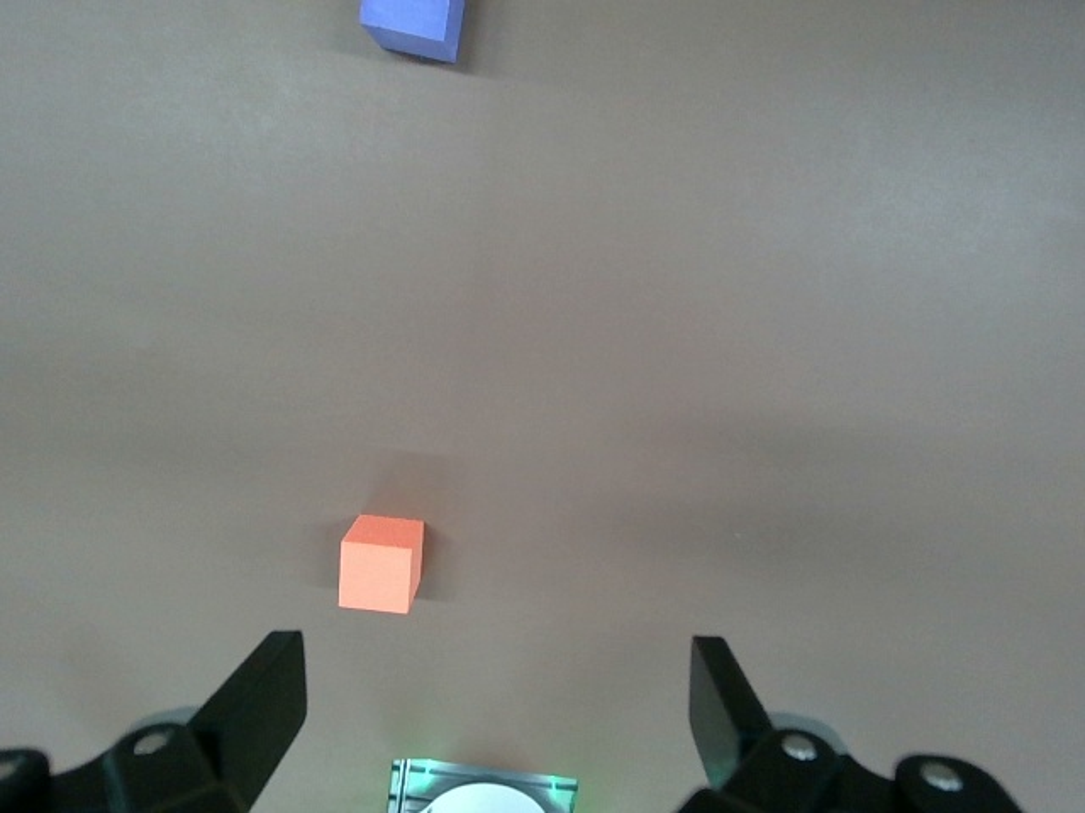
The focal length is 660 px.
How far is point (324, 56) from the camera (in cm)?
50.8
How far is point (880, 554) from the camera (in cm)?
62.6
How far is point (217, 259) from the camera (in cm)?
54.7
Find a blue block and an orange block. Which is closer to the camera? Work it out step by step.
Blue block: pixel (409, 26), depth ≈ 44.9 cm
Orange block: pixel (382, 546), depth ≈ 55.9 cm
Depths: 44.9 < 55.9
Answer: blue block
